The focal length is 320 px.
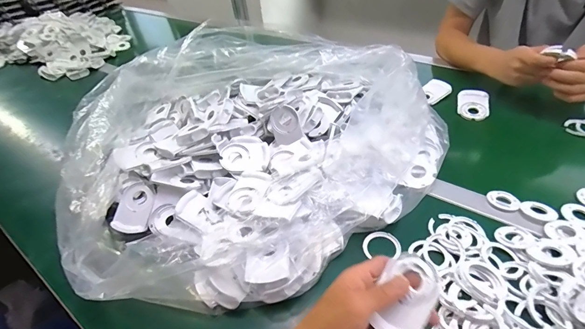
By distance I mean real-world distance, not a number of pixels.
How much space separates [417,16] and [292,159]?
178.3 cm

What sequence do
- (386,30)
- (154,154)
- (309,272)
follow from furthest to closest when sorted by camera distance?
(386,30) > (154,154) > (309,272)

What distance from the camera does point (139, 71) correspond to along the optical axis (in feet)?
2.434

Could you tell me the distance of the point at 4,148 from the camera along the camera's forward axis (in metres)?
0.765

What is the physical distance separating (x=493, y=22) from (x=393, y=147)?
0.547m

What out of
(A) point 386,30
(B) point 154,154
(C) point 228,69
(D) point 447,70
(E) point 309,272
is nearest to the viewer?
(E) point 309,272

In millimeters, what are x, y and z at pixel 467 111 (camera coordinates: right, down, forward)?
(359, -108, 664)

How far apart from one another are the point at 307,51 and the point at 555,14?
0.543 metres

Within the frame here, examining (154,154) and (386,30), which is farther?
(386,30)

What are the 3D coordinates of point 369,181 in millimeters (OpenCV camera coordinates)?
(114, 26, 483)

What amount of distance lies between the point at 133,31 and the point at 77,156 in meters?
1.630

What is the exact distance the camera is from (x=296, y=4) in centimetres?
174.2

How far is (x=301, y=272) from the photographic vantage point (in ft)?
1.382

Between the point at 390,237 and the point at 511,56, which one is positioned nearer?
the point at 390,237

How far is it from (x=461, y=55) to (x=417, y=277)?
2.009 feet

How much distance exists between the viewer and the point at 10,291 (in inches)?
42.55

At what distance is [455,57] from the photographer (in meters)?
0.768

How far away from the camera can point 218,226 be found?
48.2cm

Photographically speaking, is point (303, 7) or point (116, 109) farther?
point (303, 7)

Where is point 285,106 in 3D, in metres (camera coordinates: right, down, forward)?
(-0.013, -0.105, 0.584)

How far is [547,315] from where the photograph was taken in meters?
0.363

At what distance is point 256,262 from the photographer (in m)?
0.400

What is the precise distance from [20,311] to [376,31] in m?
2.157
